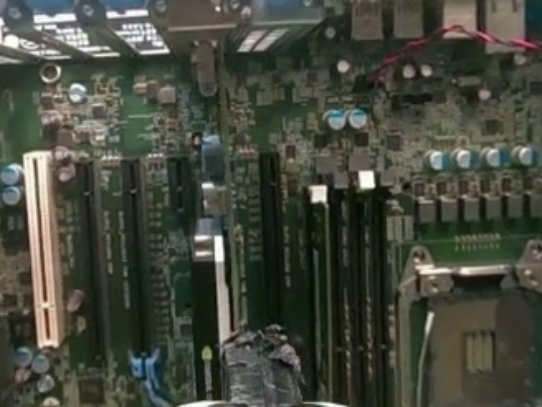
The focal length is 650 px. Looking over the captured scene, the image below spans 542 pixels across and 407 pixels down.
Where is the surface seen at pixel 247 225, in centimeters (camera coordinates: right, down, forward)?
(-1.1, 1.0, 29.7)

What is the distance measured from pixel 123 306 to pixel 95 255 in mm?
28

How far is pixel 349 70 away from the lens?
11.48 inches

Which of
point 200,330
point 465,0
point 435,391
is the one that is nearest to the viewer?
point 200,330

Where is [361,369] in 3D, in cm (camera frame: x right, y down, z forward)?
(4.1, 7.7, 31.1)

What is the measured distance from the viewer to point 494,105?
30.2cm

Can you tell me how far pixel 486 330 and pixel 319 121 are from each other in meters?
0.13

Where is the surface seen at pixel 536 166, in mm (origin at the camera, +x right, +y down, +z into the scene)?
(122, -18, 308)

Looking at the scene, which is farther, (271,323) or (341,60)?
(271,323)

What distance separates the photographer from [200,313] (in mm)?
230

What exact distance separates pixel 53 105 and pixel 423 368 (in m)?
0.21

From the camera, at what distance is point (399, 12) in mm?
277

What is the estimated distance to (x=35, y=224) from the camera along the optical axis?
0.28 metres

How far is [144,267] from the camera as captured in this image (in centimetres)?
29.6

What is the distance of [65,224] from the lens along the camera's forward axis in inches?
11.42

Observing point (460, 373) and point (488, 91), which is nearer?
point (488, 91)

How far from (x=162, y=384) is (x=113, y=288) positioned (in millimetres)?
51

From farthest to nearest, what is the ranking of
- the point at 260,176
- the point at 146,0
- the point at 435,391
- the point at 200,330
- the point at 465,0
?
the point at 435,391
the point at 260,176
the point at 465,0
the point at 200,330
the point at 146,0

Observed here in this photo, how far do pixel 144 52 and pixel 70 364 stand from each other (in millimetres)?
147

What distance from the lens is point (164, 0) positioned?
17.7cm

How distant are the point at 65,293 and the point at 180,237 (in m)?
0.06

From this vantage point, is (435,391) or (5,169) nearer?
(5,169)

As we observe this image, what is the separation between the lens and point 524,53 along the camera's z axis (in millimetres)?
300
